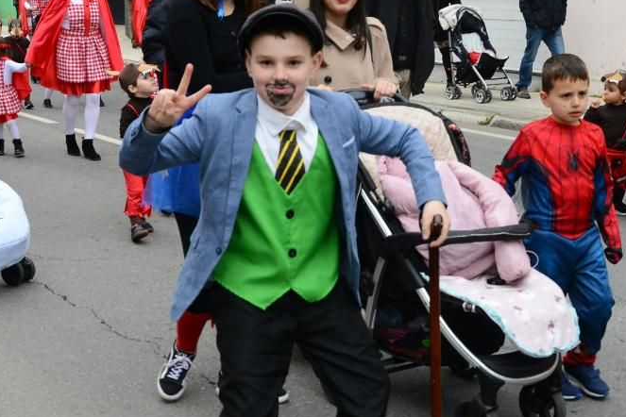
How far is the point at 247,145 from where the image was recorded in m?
2.93

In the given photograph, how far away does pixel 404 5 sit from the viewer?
6.82 meters

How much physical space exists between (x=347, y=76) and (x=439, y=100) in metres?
9.79

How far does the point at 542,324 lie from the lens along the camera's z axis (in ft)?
11.9

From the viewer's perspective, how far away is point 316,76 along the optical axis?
468cm

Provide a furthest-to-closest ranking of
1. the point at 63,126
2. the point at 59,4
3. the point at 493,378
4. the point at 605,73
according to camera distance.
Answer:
1. the point at 605,73
2. the point at 63,126
3. the point at 59,4
4. the point at 493,378

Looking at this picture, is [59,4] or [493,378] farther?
[59,4]

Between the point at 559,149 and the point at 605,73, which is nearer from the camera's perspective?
the point at 559,149

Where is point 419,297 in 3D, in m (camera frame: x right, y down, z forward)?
(0.40, 0.33, 3.77)

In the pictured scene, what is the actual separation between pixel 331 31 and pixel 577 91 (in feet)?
3.90

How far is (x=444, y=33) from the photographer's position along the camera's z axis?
13.8 m

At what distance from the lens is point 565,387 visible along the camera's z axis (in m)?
4.21

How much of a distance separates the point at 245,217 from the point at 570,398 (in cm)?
192

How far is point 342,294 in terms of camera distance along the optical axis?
3.12 metres

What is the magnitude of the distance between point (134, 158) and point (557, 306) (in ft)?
5.57

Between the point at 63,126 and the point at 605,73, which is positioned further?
the point at 605,73

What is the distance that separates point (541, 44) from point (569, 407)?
1240 cm

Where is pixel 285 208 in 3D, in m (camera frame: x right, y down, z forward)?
(-0.08, 0.00, 2.97)

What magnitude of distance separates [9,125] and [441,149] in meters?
6.98

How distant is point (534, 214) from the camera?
414cm

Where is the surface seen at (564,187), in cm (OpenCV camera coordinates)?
(101, -9, 404)

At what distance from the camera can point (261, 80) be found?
2.94 m

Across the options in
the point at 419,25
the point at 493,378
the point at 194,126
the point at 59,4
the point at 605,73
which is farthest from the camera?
the point at 605,73
